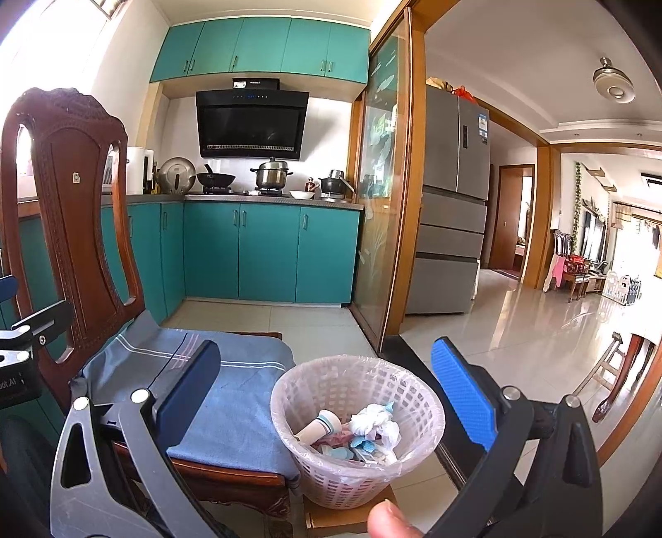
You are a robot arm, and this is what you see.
<question>So how far away from us is the spot at 258,112 in this picture in feet? Number only.</question>
<answer>5.5</answer>
<question>So how far away from us is the spot at 275,236 in this picture in feet? Number only.</question>
<answer>5.6</answer>
<question>So how far away from us is the spot at 489,301 in this picture in feet? Number only.</question>
<answer>7.8</answer>
